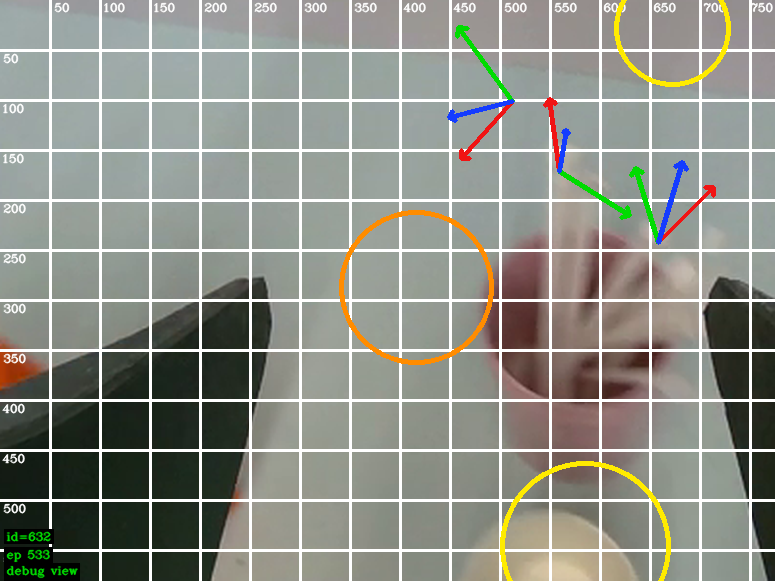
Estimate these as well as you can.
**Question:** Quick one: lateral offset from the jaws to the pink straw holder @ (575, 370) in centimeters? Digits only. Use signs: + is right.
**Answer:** 5.0

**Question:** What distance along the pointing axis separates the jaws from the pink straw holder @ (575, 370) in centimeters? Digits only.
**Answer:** 12.9

